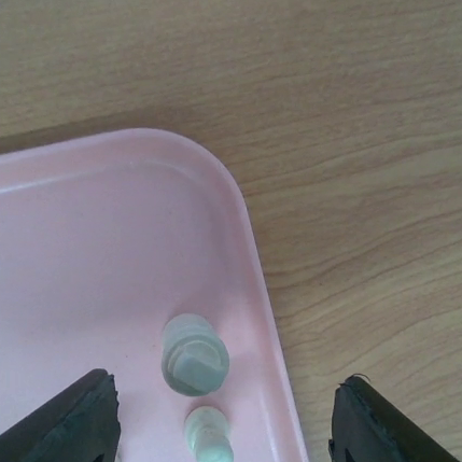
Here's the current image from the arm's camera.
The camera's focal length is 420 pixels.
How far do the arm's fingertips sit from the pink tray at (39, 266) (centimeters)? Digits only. 8.4
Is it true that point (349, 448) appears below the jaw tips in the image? yes
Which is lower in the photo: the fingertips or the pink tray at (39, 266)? the fingertips
